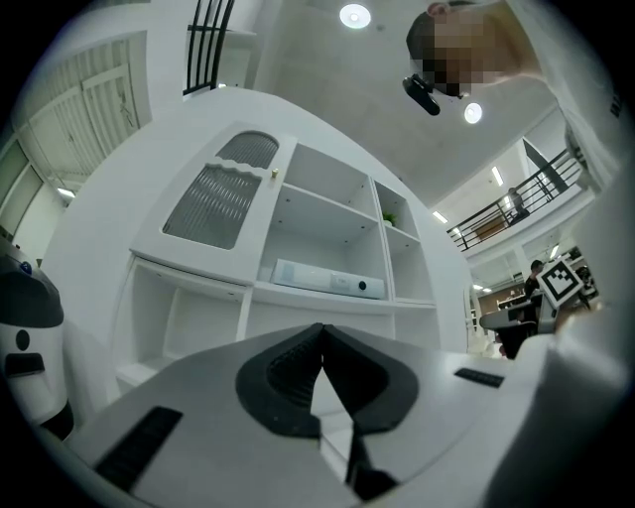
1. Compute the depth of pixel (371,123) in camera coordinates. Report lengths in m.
2.490 meters from the camera.
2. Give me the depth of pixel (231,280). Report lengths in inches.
Maybe 10.6 inches.
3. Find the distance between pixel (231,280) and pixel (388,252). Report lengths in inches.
Around 19.4 inches, point to point.
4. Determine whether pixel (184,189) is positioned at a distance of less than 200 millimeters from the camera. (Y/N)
N
